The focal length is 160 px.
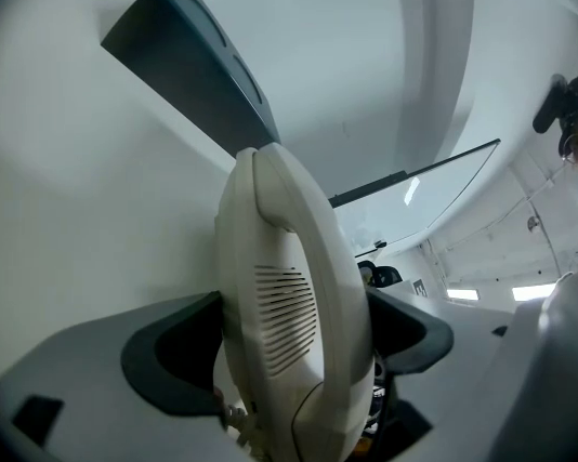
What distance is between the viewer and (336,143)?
0.644m

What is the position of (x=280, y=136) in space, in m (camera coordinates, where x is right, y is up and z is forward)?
(-0.035, 0.367, 0.579)

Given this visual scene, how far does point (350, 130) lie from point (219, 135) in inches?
24.32

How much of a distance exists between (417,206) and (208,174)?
37.90 inches

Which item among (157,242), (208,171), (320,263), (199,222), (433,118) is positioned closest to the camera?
(320,263)

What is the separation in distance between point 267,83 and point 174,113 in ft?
1.380

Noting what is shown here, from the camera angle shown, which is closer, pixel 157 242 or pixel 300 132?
pixel 157 242

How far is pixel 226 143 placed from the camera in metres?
0.192

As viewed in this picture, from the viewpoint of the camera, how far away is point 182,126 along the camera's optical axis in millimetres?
133

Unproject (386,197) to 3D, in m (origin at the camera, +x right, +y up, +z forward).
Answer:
(0.384, 0.127, 0.571)

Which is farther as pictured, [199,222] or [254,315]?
[199,222]

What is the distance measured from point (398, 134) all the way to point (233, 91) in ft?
2.741

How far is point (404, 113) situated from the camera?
50.8 cm

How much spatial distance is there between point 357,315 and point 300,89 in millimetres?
603

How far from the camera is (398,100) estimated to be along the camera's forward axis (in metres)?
0.455

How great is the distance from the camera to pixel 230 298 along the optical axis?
2.97 inches

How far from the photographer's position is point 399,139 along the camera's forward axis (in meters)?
0.644

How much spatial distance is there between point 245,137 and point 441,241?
13.855 feet

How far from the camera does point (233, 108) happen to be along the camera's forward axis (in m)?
0.145

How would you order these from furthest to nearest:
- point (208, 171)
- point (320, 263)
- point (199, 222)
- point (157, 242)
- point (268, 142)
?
point (268, 142)
point (208, 171)
point (199, 222)
point (157, 242)
point (320, 263)

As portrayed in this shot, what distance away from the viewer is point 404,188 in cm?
53.8

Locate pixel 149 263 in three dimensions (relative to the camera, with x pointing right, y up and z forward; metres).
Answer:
(-0.084, -0.021, 0.083)

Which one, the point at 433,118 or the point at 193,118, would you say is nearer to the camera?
the point at 193,118
